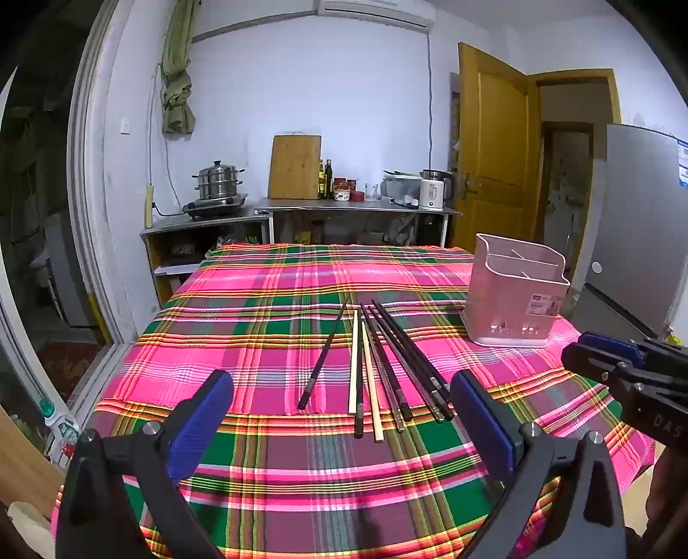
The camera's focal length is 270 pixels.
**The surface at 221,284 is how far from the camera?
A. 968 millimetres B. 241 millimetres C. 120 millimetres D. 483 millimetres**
D.

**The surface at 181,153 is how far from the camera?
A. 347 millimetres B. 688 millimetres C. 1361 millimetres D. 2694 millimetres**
C.

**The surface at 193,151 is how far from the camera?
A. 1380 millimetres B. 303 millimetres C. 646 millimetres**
A.

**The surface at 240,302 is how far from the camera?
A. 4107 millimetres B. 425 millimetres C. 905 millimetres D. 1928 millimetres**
B.

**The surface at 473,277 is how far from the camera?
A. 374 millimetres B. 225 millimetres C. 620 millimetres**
A.

